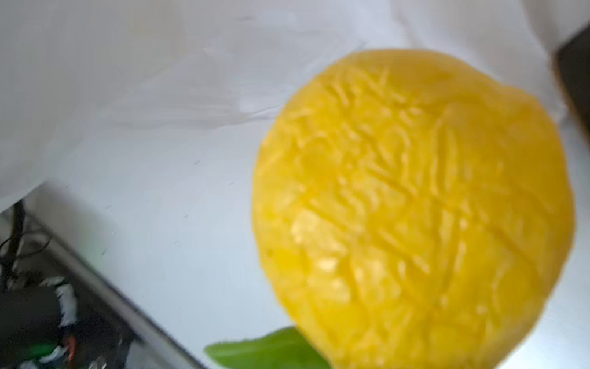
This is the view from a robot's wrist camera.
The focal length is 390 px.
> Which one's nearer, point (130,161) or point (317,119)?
Point (317,119).
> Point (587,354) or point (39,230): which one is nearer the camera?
Point (587,354).
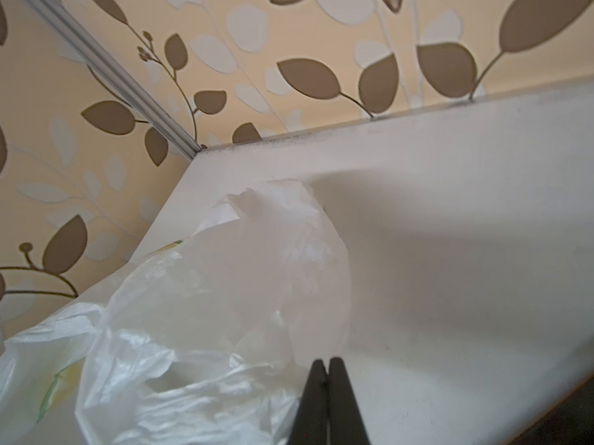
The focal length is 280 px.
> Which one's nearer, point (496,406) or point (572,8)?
Point (496,406).
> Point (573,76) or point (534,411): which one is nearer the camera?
Point (534,411).
